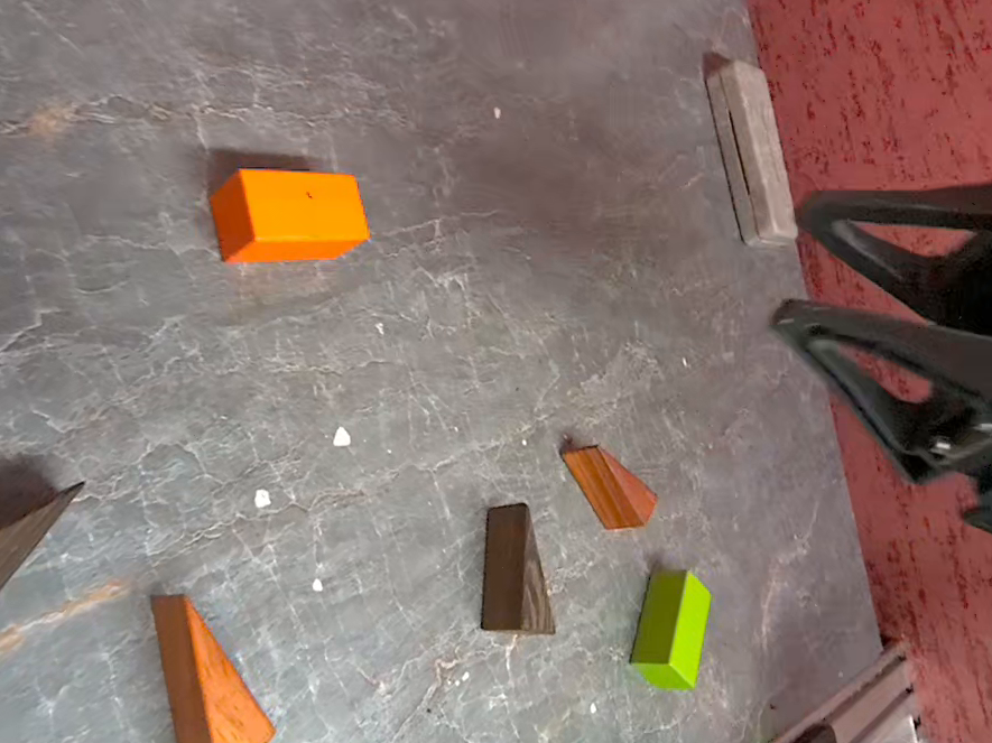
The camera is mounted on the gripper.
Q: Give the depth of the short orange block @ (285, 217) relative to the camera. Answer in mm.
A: 323 mm.
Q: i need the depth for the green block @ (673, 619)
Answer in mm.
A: 469 mm.
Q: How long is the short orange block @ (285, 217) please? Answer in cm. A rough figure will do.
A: 6 cm.
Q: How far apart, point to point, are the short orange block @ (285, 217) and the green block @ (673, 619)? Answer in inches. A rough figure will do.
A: 13 in.
